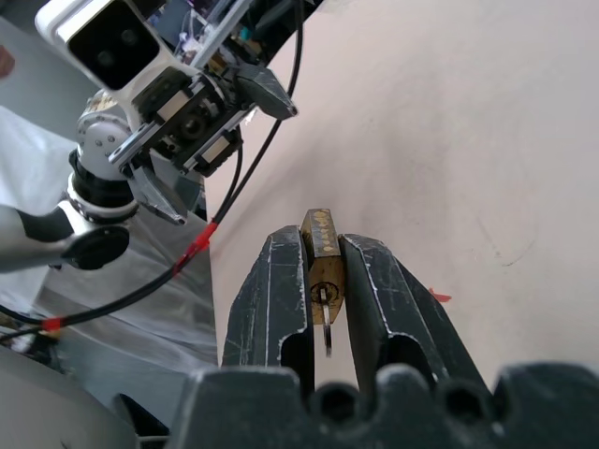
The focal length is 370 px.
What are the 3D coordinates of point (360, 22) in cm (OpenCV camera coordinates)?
(7.9, -24.1, 44.6)

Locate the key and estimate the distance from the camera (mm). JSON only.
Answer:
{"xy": [325, 319], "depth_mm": 92}

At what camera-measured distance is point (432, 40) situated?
0.31m

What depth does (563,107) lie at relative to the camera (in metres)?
0.19

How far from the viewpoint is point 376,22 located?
0.41m

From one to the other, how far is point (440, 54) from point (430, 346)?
289 millimetres

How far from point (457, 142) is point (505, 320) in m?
0.12

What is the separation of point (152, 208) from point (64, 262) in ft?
0.62

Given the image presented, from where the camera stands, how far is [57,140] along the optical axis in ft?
2.56

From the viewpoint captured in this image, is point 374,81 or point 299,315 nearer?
point 299,315

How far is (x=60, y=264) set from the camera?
35.5cm

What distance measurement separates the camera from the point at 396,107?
0.966ft

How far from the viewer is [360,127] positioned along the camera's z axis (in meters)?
0.32

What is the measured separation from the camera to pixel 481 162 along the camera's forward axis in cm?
20.6

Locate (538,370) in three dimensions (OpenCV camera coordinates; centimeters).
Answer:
(3.7, 2.2, 5.6)

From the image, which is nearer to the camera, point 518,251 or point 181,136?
point 518,251

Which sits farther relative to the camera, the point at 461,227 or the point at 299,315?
the point at 461,227

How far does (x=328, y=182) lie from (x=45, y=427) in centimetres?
25.6
